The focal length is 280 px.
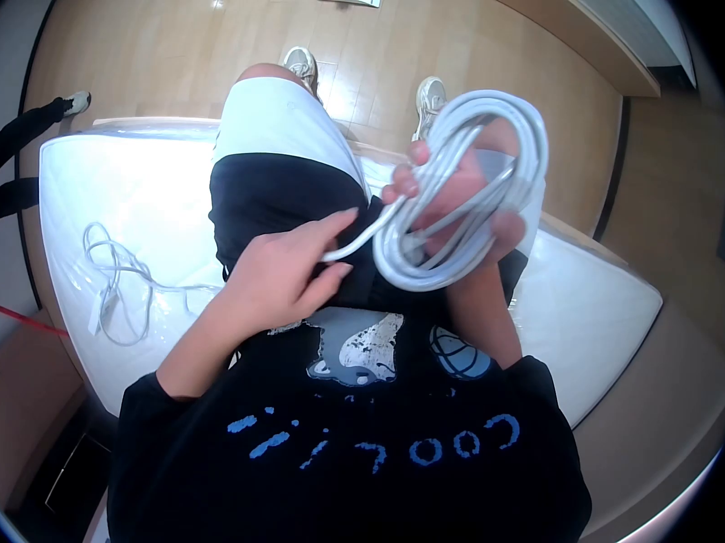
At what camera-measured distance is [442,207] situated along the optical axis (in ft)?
0.826

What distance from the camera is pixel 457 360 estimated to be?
0.274m

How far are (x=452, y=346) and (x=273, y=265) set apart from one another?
205mm

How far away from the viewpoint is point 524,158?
171 millimetres

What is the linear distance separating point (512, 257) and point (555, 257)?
0.840 feet

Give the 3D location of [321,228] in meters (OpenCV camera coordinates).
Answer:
(-0.033, -0.035, 0.223)

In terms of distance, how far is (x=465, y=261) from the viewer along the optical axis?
219 millimetres

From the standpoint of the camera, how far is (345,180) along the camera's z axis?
1.099 ft

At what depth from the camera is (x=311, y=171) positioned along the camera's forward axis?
300 millimetres

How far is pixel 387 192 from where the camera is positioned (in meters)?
0.228

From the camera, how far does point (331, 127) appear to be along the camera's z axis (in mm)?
339

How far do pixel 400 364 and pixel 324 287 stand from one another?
0.117 metres

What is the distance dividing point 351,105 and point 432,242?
2.383ft

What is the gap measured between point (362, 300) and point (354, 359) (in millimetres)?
71

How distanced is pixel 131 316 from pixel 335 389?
1.978 feet

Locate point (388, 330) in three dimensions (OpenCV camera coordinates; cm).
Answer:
(2.8, 6.2, 28.5)

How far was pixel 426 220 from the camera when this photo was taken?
0.261 metres

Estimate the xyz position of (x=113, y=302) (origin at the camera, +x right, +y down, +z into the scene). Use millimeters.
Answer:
(-613, 82, 482)
